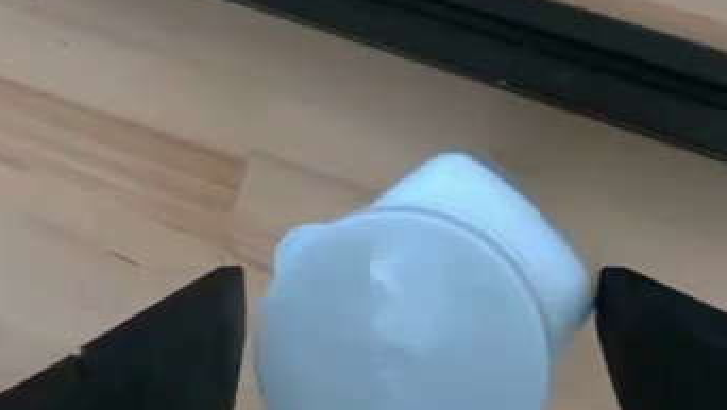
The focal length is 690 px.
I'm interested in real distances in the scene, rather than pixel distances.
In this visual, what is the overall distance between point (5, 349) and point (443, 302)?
163 mm

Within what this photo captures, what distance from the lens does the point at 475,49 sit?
153 mm

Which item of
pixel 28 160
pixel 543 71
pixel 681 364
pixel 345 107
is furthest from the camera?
pixel 28 160

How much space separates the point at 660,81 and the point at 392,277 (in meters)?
0.083

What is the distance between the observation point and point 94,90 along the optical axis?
19.0 centimetres

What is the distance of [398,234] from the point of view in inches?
3.72

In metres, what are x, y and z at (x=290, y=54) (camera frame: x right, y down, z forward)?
(-0.019, -0.039, 0.175)

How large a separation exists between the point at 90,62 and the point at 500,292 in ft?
0.475

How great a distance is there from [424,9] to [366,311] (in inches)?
3.29

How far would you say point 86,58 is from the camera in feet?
0.624

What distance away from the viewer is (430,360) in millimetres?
94

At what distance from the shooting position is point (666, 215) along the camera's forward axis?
155mm

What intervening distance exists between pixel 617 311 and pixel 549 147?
68mm

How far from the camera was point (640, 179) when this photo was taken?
156 millimetres

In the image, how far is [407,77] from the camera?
0.168 metres

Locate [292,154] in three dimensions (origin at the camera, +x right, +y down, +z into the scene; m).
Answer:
(-0.018, -0.013, 0.177)

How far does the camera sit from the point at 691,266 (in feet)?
0.507

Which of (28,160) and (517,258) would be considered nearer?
(517,258)

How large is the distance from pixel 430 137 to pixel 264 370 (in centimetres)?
8.4

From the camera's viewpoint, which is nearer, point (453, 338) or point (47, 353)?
point (453, 338)

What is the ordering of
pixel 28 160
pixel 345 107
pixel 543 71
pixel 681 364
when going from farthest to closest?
pixel 28 160, pixel 345 107, pixel 543 71, pixel 681 364

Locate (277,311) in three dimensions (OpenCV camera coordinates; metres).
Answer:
(-0.012, 0.015, 0.099)
